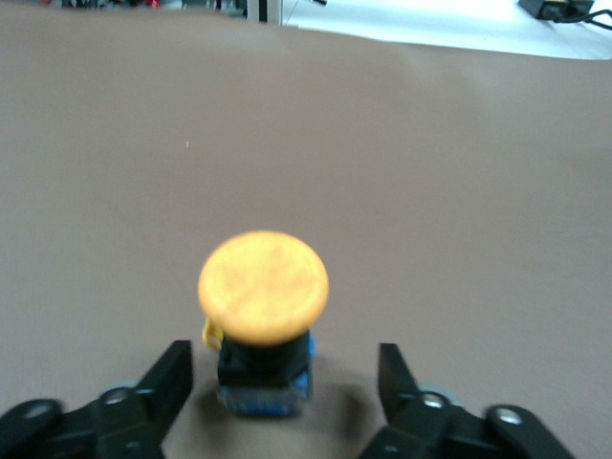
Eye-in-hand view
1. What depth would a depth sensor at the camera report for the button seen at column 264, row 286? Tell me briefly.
Around 10.1 cm.
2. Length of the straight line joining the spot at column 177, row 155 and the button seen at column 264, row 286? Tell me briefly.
I'd say 20.6 cm.
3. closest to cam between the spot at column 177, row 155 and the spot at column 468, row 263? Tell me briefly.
The spot at column 468, row 263 is closer.
